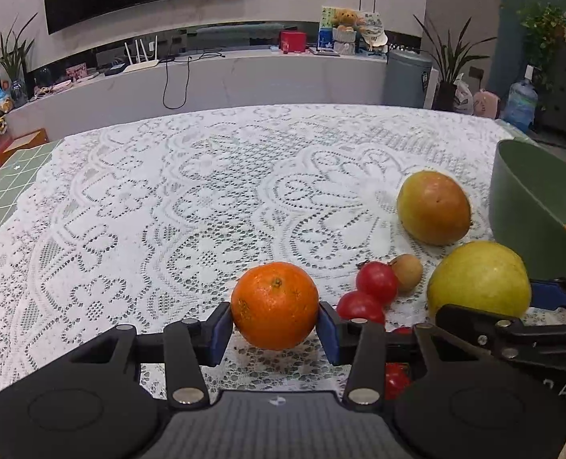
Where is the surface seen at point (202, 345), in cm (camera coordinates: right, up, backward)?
(-2.9, -4.2, -9.9)

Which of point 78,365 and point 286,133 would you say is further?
point 286,133

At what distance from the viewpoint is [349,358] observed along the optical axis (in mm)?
101

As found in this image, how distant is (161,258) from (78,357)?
0.162 m

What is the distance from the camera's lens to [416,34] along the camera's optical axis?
1.592 meters

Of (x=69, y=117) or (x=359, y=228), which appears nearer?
(x=359, y=228)

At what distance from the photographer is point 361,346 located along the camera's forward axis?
3.39 inches

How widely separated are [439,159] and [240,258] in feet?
1.013

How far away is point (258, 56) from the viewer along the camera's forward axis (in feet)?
4.558

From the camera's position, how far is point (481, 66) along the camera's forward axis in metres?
1.772

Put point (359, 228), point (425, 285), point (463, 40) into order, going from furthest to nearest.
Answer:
point (463, 40), point (359, 228), point (425, 285)

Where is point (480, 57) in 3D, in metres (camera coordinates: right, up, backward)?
(1.231, 1.077, -1.327)

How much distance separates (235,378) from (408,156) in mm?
335

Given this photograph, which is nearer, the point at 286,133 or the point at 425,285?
the point at 425,285

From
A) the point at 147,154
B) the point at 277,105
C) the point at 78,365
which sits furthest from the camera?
the point at 277,105

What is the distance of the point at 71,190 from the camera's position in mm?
299

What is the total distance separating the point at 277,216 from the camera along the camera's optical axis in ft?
0.863

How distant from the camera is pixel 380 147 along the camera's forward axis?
37.5 centimetres

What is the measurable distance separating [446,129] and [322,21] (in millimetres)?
1506

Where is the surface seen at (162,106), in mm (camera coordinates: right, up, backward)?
(-663, 685, -1465)

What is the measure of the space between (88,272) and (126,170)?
164mm

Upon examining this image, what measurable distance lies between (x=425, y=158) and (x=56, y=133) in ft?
6.393

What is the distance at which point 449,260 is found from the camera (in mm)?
167
